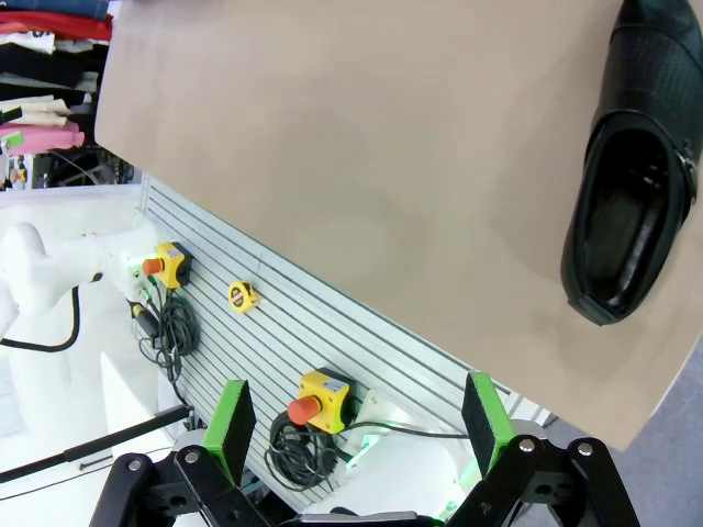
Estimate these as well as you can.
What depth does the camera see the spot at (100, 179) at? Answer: 305.1 centimetres.
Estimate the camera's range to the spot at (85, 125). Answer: 152.7 centimetres.
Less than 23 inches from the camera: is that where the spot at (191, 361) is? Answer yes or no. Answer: No.
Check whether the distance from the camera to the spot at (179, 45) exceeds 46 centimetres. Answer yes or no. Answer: Yes.
